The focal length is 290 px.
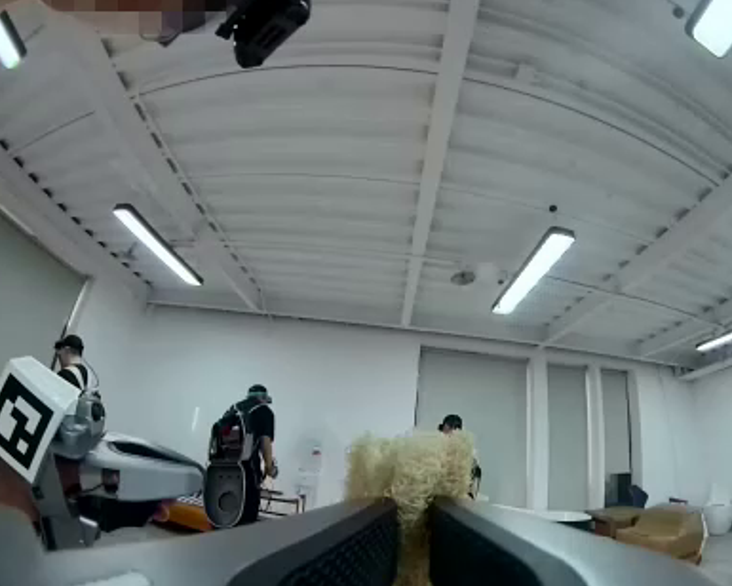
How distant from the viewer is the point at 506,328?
3291 millimetres

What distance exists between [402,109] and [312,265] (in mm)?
1807

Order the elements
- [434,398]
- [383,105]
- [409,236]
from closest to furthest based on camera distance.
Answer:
[383,105] < [409,236] < [434,398]

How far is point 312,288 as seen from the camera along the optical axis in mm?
3399

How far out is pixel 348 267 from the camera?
2882 mm

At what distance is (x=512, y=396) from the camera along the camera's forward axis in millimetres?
3179

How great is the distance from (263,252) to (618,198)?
2.975 metres

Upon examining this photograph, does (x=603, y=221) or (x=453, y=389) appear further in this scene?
(x=453, y=389)

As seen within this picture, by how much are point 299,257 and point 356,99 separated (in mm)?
1673

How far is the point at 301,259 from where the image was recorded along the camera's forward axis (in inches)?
113.51

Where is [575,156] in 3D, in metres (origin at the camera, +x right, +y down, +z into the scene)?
(1.145, -0.846, 1.356)

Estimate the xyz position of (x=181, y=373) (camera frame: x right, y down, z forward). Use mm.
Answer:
(-2469, 954, 3459)

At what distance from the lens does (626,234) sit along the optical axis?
1664 mm

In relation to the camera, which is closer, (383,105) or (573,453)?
(383,105)

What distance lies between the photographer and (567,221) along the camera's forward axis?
5.810 feet

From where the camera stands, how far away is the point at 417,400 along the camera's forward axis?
3.200 metres

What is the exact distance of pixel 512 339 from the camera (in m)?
3.216

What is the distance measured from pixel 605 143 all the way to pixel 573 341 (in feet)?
9.157

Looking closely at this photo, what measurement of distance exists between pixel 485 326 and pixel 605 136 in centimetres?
253.2

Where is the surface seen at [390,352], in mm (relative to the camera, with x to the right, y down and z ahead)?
(296, 730, 3452)

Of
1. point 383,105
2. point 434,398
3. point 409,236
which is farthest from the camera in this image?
point 434,398

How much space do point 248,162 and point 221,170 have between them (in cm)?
24.2
